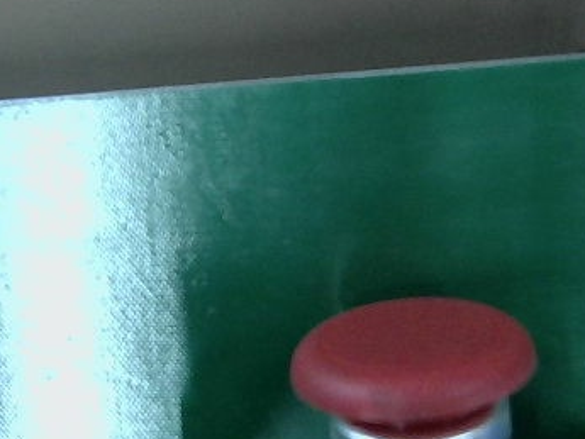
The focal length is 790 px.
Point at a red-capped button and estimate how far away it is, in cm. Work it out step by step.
Pixel: (402, 365)
Endpoints: (292, 366), (534, 366)
Size in pixels = 534 − 292 = 242 px
Real size ≈ 4.1 cm
Distance from the camera = focal length × real size ÷ size in pixels = 790 × 4.1 ÷ 242 = 13.4 cm
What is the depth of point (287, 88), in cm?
14.5
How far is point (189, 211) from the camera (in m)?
0.15
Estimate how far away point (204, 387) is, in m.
0.15
